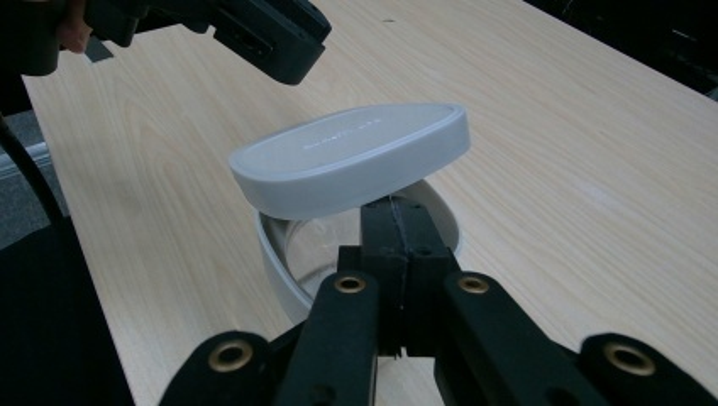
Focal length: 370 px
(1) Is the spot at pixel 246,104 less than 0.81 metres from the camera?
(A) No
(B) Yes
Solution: B
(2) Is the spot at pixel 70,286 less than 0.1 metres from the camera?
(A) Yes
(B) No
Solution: B
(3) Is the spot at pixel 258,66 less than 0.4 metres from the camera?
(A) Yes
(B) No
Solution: A
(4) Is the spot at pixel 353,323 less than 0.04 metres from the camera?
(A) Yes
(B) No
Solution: B
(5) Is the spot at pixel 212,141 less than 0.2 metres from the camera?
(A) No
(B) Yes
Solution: A
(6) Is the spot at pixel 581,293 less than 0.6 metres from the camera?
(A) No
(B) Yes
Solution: B
